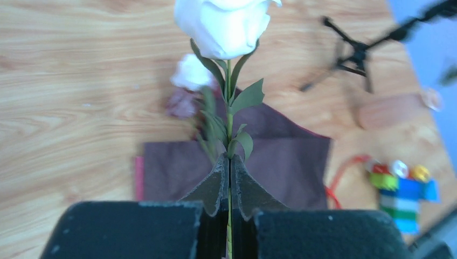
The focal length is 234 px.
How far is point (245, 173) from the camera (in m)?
0.109
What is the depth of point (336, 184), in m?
0.424
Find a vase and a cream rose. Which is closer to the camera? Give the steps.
Vase: at (385, 111), depth ≈ 42.0 cm
Cream rose: at (224, 27), depth ≈ 10.7 cm
Comparison: 10.7 < 42.0
Closer to the camera: cream rose
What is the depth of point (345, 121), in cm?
46.6
